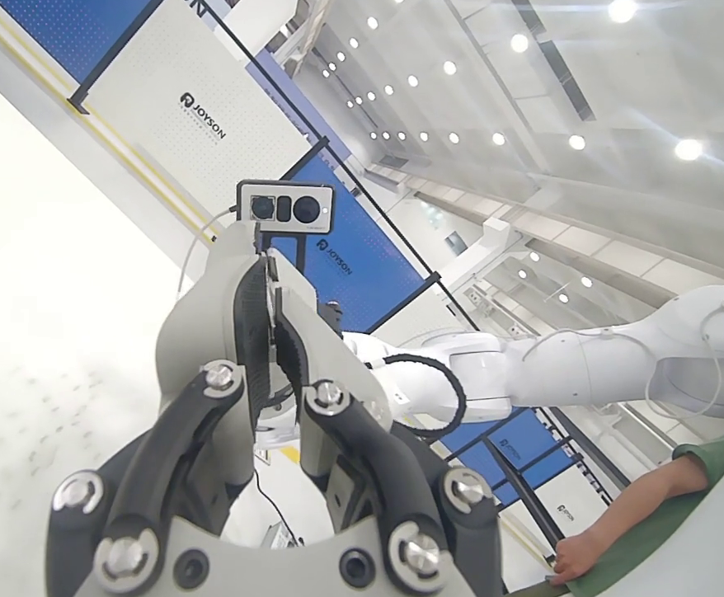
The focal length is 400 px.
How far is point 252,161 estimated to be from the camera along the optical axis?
2813 mm

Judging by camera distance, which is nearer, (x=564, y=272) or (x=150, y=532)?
(x=150, y=532)

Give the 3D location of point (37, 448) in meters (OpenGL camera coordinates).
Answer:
(-0.211, -0.100, -0.219)

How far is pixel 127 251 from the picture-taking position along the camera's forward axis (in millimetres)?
486

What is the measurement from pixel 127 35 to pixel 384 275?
2593 mm

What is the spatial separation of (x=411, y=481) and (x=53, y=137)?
8.730 feet

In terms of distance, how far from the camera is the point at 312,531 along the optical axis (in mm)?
1649

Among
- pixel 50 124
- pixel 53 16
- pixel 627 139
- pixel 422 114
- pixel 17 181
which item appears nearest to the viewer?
pixel 17 181

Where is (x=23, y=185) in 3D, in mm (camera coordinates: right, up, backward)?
(-372, 127, -367)

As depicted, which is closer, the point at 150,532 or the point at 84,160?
the point at 150,532

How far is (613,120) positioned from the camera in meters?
5.351

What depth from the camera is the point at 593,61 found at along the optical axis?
4.954 m

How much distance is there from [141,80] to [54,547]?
3151 millimetres

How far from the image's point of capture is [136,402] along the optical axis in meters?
0.329

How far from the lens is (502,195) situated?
743.7cm

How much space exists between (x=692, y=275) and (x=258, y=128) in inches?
230.28

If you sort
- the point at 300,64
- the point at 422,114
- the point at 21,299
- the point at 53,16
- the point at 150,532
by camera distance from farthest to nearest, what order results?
the point at 422,114, the point at 300,64, the point at 53,16, the point at 21,299, the point at 150,532

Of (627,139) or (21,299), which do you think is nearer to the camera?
(21,299)

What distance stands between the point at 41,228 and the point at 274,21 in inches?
262.51

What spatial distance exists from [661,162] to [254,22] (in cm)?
570.0

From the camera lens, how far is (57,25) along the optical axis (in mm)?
2114

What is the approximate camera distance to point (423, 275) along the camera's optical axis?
3638mm

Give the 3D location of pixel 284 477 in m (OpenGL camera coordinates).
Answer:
(-0.345, -0.807, -1.736)
